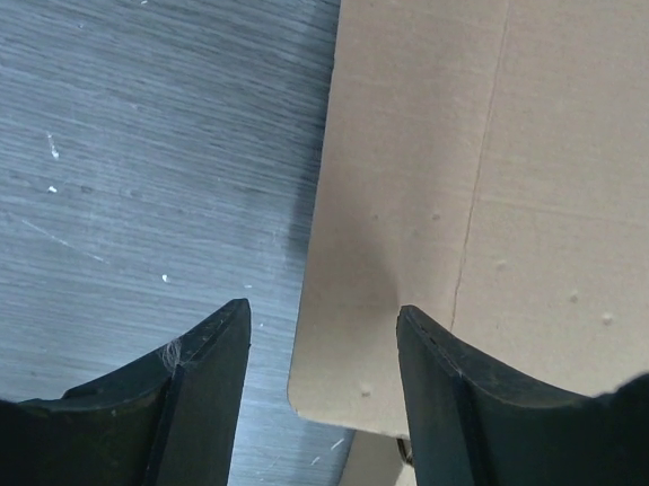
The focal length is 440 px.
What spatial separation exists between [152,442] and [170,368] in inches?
0.84

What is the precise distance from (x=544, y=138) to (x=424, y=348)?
9.9cm

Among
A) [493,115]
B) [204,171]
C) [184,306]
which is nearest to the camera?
[493,115]

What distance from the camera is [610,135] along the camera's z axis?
0.163 m

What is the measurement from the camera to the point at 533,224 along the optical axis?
0.162m

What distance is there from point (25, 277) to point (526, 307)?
0.207 metres

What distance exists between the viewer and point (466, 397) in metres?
0.075

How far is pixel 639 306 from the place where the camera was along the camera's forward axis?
17.3 centimetres

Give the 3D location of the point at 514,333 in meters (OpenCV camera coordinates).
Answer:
(0.072, 0.034, 0.166)

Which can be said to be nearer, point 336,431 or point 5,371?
point 5,371

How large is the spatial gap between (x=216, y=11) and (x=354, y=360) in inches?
5.10

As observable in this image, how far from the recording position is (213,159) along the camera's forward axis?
0.569 feet

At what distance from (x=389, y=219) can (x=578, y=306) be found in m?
0.084

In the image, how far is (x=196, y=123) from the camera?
0.167 metres

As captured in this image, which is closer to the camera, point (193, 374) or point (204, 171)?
point (193, 374)

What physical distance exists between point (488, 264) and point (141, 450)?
0.132 m

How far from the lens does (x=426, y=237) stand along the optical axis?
15.5cm

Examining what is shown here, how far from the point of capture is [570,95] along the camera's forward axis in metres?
0.159

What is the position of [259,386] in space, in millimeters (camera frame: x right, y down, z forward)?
(-34, 74, 226)

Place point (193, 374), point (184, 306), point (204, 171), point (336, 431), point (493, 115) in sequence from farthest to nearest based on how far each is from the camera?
point (336, 431), point (184, 306), point (204, 171), point (493, 115), point (193, 374)

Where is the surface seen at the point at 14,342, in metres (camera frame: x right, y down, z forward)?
(-0.144, 0.046, 0.203)

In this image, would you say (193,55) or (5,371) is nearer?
(193,55)

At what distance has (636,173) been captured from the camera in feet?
0.545
